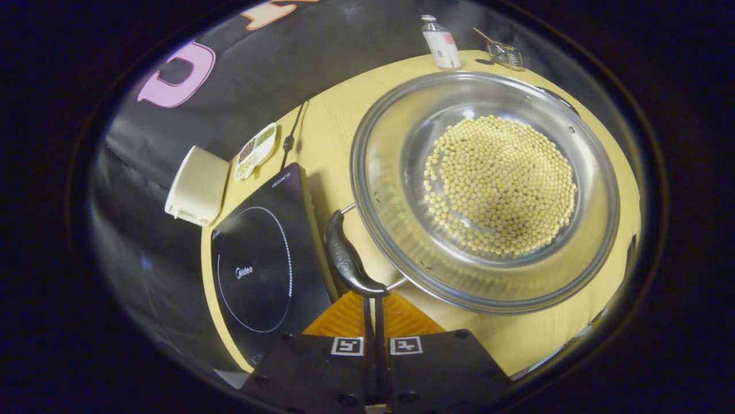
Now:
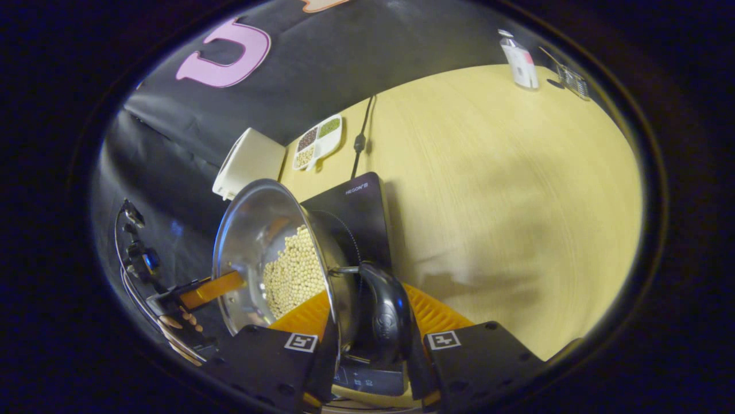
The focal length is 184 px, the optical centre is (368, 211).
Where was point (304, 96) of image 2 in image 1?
[242, 108]
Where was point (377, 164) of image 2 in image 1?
[305, 160]
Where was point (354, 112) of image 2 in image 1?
[288, 119]
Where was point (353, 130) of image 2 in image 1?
[285, 134]
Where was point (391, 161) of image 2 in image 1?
[317, 156]
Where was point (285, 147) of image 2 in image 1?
[228, 162]
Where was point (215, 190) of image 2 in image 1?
[166, 209]
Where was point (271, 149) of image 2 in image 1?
[216, 165]
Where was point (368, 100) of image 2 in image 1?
[301, 105]
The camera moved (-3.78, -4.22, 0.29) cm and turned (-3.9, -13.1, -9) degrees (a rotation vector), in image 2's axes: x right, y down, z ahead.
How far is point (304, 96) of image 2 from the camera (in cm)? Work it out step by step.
Same point in image 1: (242, 108)
Lens distortion: too large to triangulate
Estimated depth ~ 36.5 cm
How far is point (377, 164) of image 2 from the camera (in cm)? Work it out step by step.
Same point in image 1: (305, 160)
Lens distortion: too large to triangulate
Estimated depth ~ 30.3 cm
